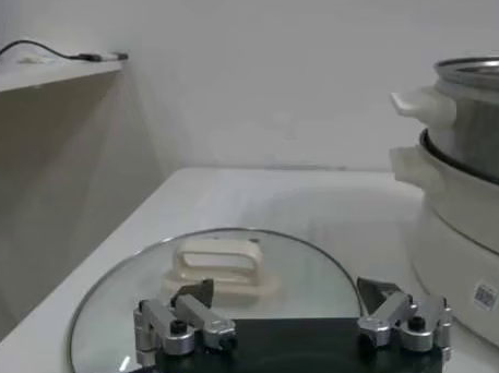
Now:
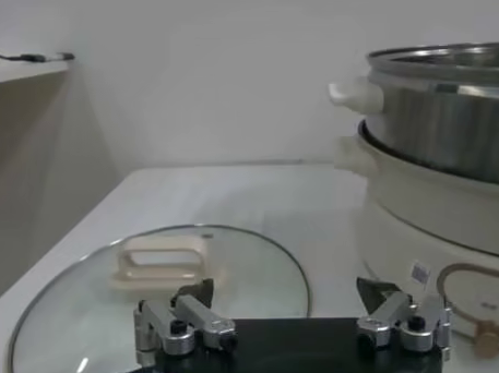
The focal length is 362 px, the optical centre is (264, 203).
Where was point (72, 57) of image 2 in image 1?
[126, 57]
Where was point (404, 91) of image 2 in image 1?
[477, 104]
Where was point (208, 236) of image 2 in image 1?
[254, 240]
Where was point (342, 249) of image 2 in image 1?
[392, 261]
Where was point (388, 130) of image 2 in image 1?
[457, 144]
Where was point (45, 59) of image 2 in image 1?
[101, 59]
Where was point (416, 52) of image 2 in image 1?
[486, 63]
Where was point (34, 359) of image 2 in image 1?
[90, 351]
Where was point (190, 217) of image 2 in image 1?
[237, 220]
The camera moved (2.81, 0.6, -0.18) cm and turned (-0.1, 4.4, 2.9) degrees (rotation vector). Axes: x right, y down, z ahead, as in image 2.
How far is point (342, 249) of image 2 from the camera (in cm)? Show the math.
In image 1: (392, 261)
Lens distortion: small
Without the rotation = (392, 261) rotated by (0.1, -4.4, -2.9) degrees = (364, 253)
Parallax in x = 364 − 342 = 22 px
Pixels from centre = 364 − 264 = 100 px
Depth = (focal length × move right − pixels from centre × move ahead) ÷ parallax = (362 × 2.81 − 100 × (-0.18)) ÷ 22 = (1017.22 − (-18)) ÷ 22 = 1035.22 ÷ 22 = 47.1 cm
